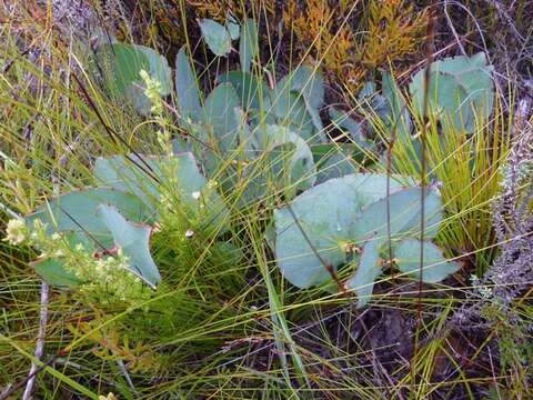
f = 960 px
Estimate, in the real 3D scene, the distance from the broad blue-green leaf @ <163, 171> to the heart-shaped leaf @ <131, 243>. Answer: Best guess: 8.6 centimeters.
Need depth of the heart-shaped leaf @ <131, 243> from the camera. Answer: Somewhere near 94.1 centimeters.
